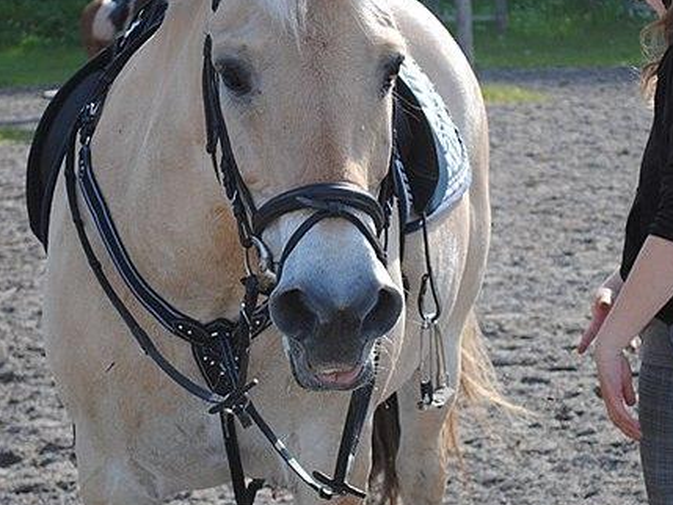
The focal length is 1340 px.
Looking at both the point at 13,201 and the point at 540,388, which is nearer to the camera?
the point at 540,388

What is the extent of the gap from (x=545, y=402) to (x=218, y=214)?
292 cm

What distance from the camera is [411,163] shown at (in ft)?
10.8

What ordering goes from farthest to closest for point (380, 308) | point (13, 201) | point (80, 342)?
point (13, 201) → point (80, 342) → point (380, 308)

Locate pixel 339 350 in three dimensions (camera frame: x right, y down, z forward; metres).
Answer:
(0.01, 0.16, 2.20)

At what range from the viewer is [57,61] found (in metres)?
20.1

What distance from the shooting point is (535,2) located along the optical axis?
22.9 m

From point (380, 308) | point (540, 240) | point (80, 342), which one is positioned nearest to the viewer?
point (380, 308)

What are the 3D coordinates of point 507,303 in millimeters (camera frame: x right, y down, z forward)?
(864, 257, 6799)

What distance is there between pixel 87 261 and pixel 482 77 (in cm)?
1345

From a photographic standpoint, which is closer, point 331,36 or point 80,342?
point 331,36

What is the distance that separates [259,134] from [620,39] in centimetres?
1857

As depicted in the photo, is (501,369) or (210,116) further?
(501,369)

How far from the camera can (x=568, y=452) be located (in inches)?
189

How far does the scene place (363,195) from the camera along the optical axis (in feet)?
7.36

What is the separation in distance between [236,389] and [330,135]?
72cm

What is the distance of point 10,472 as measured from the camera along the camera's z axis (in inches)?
191

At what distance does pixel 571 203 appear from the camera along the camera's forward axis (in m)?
9.00

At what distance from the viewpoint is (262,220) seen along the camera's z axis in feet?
7.49

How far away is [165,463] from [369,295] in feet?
3.35

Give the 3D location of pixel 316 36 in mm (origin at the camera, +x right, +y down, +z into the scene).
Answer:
(-35, -372, 2304)

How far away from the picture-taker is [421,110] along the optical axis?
327 centimetres

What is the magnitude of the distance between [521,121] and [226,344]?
988 cm
